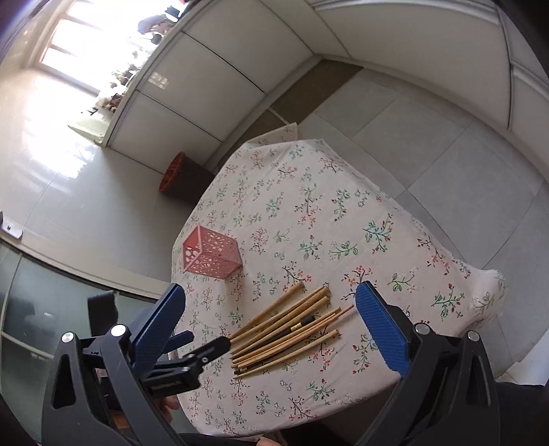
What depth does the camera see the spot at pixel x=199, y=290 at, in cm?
Approx. 51.2 centimetres
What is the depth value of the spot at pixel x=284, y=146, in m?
Approx. 0.463 metres
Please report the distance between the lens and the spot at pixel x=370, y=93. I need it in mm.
Approx. 674 millimetres
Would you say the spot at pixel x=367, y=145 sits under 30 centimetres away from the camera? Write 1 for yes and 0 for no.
0
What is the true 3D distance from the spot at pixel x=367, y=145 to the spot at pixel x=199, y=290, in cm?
Approx. 68.0 centimetres
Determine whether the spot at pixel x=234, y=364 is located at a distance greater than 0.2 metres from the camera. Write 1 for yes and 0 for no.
1
